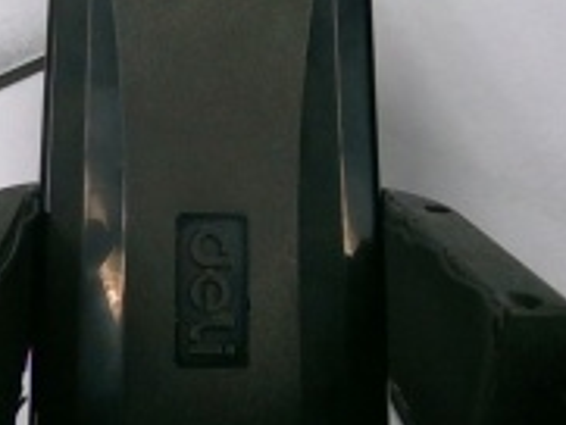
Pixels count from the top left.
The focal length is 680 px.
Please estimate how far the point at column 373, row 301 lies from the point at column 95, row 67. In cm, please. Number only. 4.5
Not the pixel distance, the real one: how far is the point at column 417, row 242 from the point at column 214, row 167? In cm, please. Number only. 2.5
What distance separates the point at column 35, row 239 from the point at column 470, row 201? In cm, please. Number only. 12.0
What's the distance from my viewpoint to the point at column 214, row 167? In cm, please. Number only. 8.3
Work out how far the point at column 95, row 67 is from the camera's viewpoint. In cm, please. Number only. 8.2
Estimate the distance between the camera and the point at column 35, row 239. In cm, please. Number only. 7.9
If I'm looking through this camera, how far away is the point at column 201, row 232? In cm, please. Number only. 8.2
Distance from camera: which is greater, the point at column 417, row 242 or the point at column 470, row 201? point at column 470, row 201
